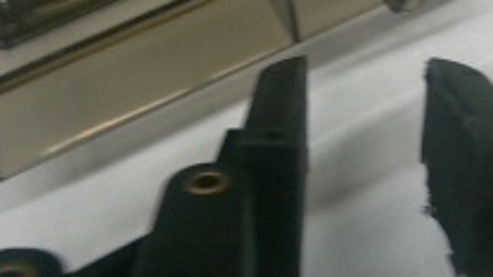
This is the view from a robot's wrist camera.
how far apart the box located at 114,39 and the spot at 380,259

8.1 centimeters

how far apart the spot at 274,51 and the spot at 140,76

3.2 centimeters

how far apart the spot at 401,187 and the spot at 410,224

1.0 centimeters

